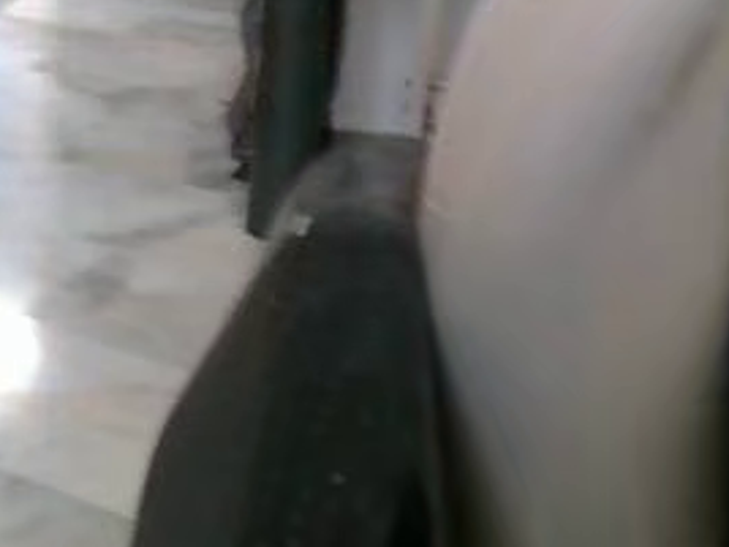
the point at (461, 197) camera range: 67 millimetres
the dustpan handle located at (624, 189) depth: 62 millimetres
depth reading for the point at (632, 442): 69 millimetres
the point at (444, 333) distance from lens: 69 millimetres
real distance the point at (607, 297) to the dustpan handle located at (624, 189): 7 millimetres
